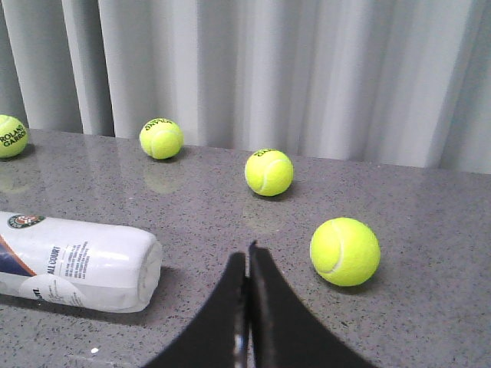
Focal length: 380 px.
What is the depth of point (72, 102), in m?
0.734
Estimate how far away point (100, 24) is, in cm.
62.5
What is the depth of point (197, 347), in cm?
6.7
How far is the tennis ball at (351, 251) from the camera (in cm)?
35.8
